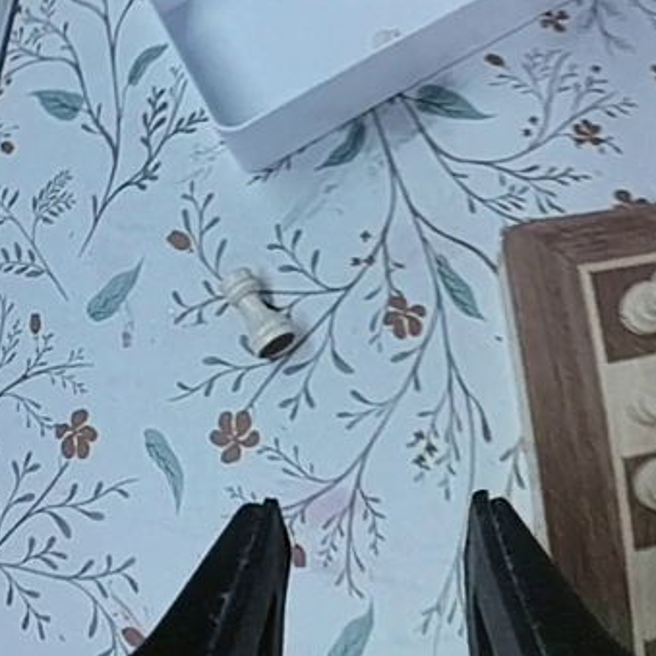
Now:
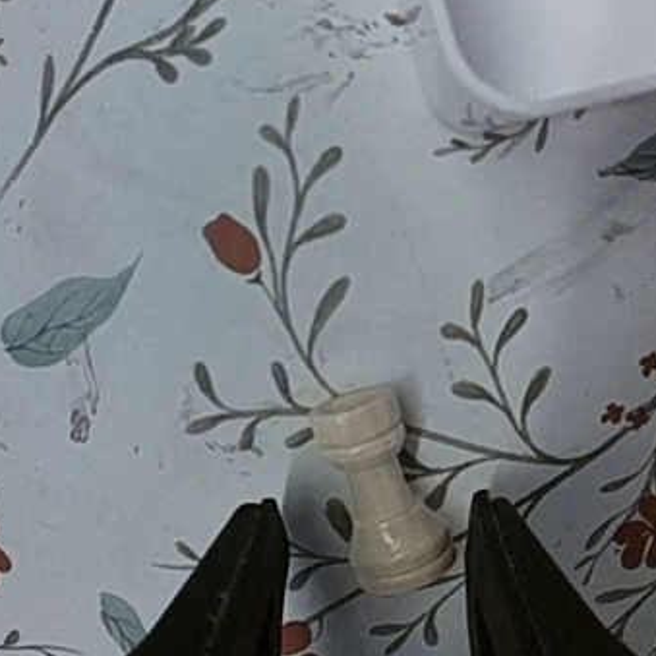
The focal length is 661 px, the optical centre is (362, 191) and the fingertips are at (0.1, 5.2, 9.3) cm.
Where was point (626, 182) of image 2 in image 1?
[328, 169]
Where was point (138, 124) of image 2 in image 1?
[134, 209]
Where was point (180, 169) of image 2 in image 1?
[154, 219]
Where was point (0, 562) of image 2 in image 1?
[91, 435]
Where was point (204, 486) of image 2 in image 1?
[185, 348]
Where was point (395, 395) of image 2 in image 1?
[256, 279]
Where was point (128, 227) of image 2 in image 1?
[136, 247]
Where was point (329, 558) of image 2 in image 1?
[248, 366]
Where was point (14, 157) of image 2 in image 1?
[84, 236]
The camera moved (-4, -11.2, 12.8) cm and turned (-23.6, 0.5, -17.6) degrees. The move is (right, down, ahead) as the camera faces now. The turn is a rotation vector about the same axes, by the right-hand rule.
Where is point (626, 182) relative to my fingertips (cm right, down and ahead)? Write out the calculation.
In image 1: (328, 169)
Lens distortion: large, but it mostly cancels out here
With the camera's turn undone = (328, 169) rotated by (23.6, -0.5, 17.6) degrees = (373, -132)
Shift in y = -132 - 182 = -314 px
Pixels from centre = -132 - 191 = -323 px
Depth = (focal length * move down - pixels from centre * move ahead) / shift = (661 * (-11.2) - (-323) * 12.8) / (-314) = (-7403.2 - (-4134.4)) / (-314) = -3268.8 / (-314) = 10.4 cm
Right of the camera: about 4.4 cm
Down from the camera: about -0.1 cm
Offset = (right, down, depth) - fingertips = (4.4, -0.1, 10.4) - (0.1, 5.2, 9.3) = (4.3, -5.3, 1.1) cm
Is that point where the fingertips would close? no
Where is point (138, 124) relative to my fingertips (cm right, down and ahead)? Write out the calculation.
In image 1: (134, 209)
Lens distortion: small
With the camera's turn undone = (134, 209) rotated by (23.6, -0.5, 17.6) degrees = (155, -155)
Shift in y = -155 - 124 = -279 px
Pixels from centre = -155 - 191 = -346 px
Depth = (focal length * move down - pixels from centre * move ahead) / shift = (661 * (-11.2) - (-346) * 12.8) / (-279) = (-7403.2 - (-4428.8)) / (-279) = -2974.4 / (-279) = 10.7 cm
Right of the camera: about -3.8 cm
Down from the camera: about -1.1 cm
Offset = (right, down, depth) - fingertips = (-3.8, -1.1, 10.7) - (0.1, 5.2, 9.3) = (-3.9, -6.3, 1.4) cm
Is that point where the fingertips would close? no
